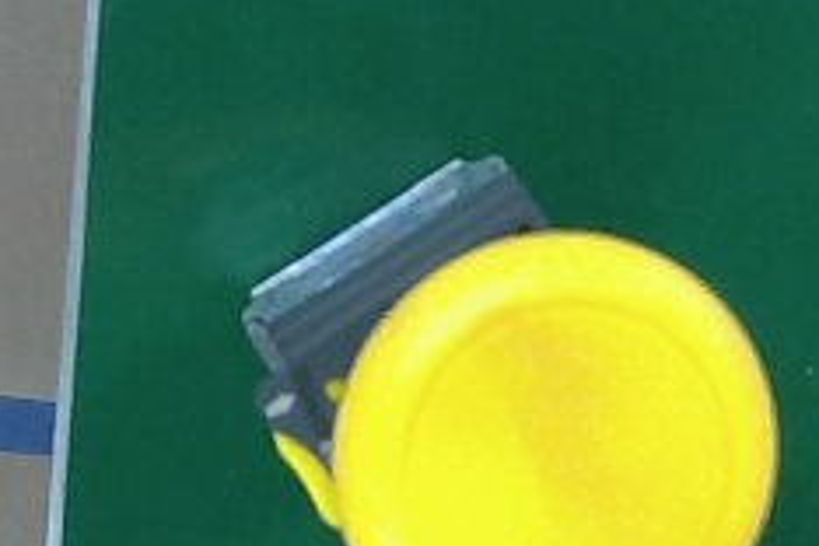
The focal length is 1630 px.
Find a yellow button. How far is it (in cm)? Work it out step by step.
Pixel: (554, 428)
Edges: (337, 455), (775, 455)
Span in the image = 775 − 337 = 438 px
Physical span ≈ 4.3 cm
Distance = focal length × physical span / span in the image = 1630 × 4.3 / 438 = 16.0 cm
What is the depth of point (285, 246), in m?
0.21
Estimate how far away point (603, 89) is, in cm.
20.8
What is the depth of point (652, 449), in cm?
15.7
